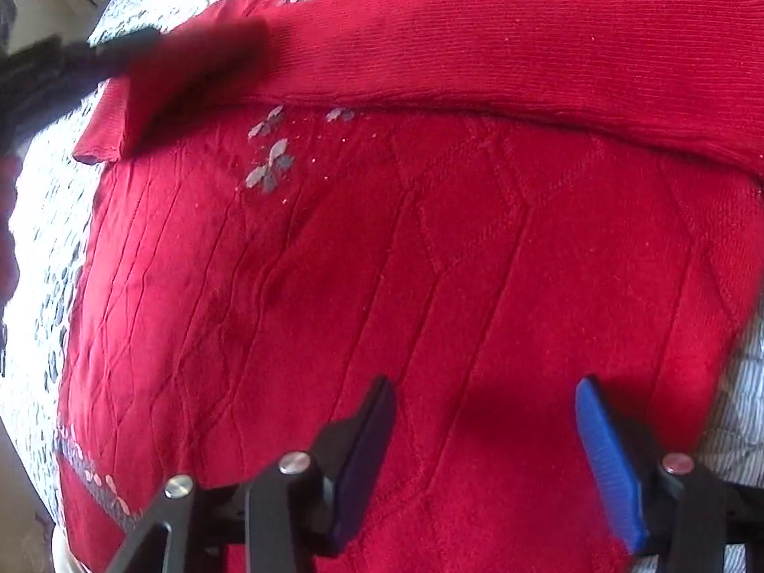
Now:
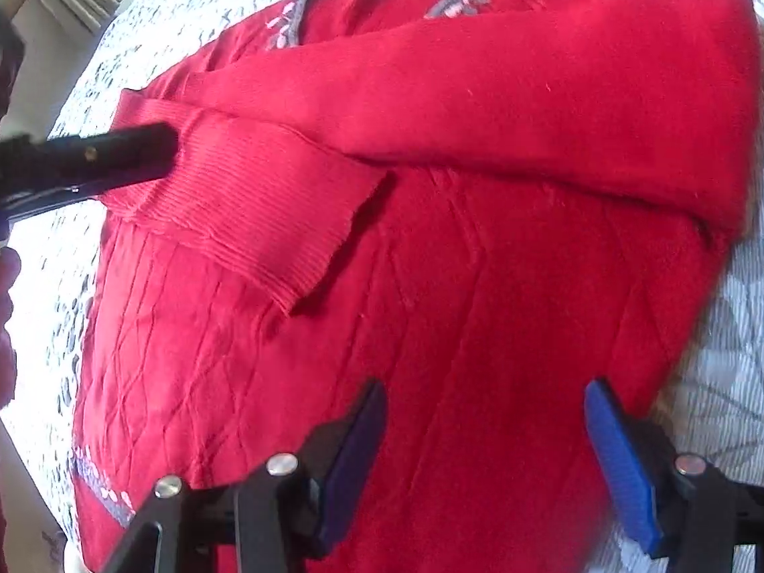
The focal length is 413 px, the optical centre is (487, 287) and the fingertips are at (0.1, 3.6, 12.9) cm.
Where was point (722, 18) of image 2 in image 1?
out of view
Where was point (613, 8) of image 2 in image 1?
out of view
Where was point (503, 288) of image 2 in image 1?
[547, 249]
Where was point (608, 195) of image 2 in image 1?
[663, 150]
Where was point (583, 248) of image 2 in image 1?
[638, 207]
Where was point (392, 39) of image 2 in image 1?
out of view
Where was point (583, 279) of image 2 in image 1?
[639, 241]
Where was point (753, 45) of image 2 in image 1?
out of view
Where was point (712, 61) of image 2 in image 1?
[762, 20]
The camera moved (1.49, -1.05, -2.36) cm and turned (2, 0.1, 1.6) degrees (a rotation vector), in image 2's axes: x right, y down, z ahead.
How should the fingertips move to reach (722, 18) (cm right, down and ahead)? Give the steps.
In image 1: out of view, so can't triangulate
Depth ≈ 15.5 cm
Right of the camera ≈ 12.3 cm
Down from the camera ≈ -14.1 cm
From the fingertips = (right, down, depth) - fingertips = (12.3, -14.1, 15.5) - (0.1, 3.6, 12.9) = (12.2, -17.7, 2.6) cm
If I closed now, would that point be between the fingertips? no
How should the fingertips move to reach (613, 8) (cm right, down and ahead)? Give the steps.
In image 1: out of view, so can't triangulate
Depth ≈ 19.0 cm
Right of the camera ≈ 7.2 cm
Down from the camera ≈ -16.1 cm
From the fingertips = (right, down, depth) - fingertips = (7.2, -16.1, 19.0) - (0.1, 3.6, 12.9) = (7.1, -19.7, 6.1) cm
If I closed now, would that point be between the fingertips? no
